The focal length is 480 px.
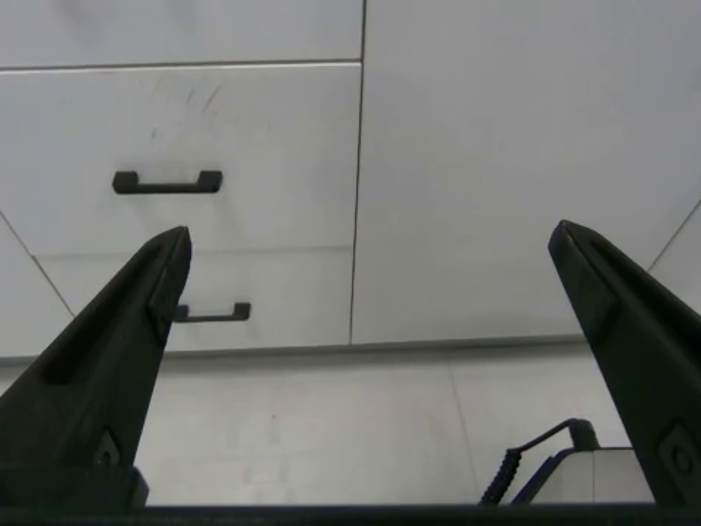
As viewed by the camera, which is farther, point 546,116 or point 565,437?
point 565,437

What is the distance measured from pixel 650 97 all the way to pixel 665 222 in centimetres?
18.6

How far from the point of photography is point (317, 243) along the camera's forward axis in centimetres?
53.7

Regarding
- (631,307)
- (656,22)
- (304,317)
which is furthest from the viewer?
(304,317)

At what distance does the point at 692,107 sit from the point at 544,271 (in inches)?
9.16

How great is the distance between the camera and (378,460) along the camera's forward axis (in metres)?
0.691

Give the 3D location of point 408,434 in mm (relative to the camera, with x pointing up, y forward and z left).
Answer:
(-258, 717, -87)

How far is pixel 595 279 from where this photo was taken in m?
0.108

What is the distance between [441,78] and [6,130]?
15.33 inches

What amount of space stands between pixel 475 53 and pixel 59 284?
1.736 ft

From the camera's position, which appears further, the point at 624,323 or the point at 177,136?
the point at 177,136

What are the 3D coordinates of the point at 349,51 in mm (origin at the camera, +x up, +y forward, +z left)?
(170, 385, 0)

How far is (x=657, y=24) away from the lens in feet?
1.279

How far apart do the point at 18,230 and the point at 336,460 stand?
50.2cm

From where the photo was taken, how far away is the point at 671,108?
44.8 cm

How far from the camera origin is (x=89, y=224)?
0.505 m

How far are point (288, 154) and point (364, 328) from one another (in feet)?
0.973

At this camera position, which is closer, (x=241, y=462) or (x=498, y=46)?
(x=498, y=46)

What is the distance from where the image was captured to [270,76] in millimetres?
395

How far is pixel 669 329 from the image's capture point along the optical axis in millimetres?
93

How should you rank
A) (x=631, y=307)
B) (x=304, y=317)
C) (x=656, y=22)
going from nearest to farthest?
(x=631, y=307)
(x=656, y=22)
(x=304, y=317)

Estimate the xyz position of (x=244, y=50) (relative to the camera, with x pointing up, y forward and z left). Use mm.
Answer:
(170, 380, 84)

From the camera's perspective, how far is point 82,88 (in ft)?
1.304
